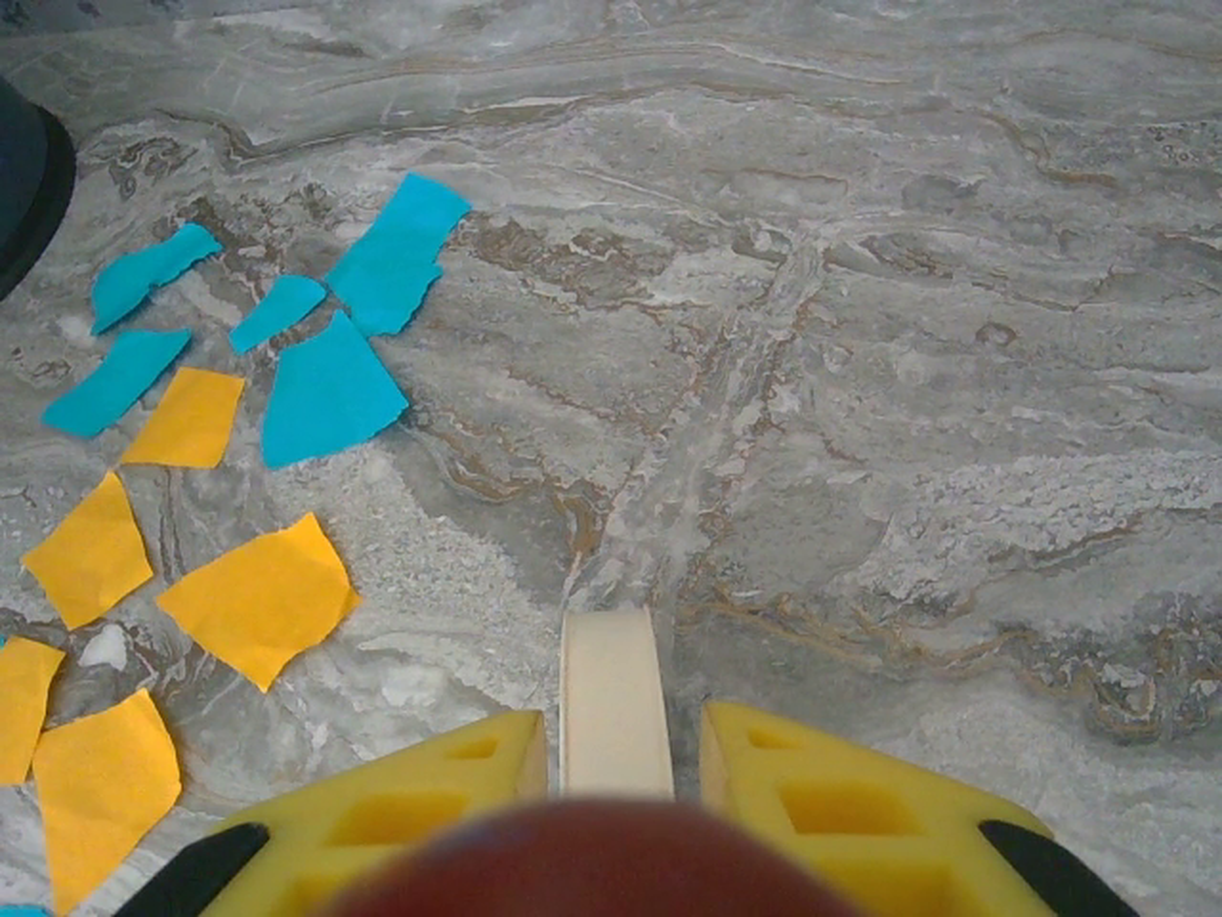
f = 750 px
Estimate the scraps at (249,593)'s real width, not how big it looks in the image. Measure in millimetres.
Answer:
62 mm
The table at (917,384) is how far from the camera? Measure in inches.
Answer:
11.4 in
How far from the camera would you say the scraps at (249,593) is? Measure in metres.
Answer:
0.297 m
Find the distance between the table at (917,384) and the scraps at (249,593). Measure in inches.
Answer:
10.9 in
